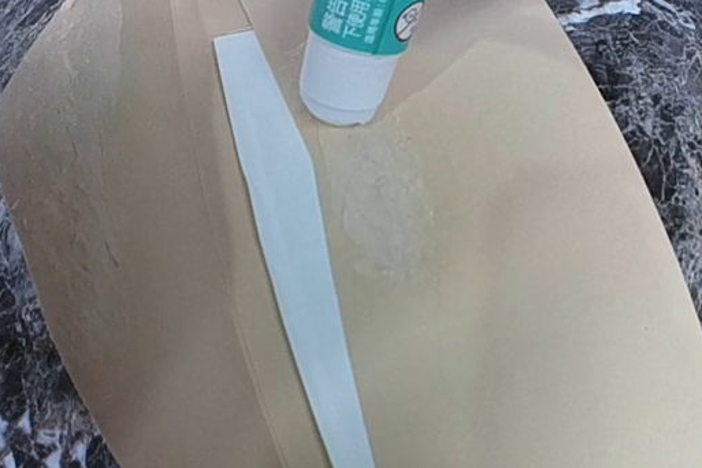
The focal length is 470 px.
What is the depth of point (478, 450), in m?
0.100
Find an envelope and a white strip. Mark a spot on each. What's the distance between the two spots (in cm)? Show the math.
Envelope: at (537, 383), depth: about 10.4 cm
White strip: at (273, 151), depth: about 10.8 cm
Offset in the image plane: about 8.4 cm
Depth offset = 10.8 - 10.4 = 0.4 cm
Distance = sqrt(offset in the image plane^2 + depth offset^2) = sqrt(8.4^2 + 0.4^2) = 8.4 cm
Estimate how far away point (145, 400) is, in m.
0.095
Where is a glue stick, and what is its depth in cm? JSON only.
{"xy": [367, 10], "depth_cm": 7.8}
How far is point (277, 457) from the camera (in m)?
0.097
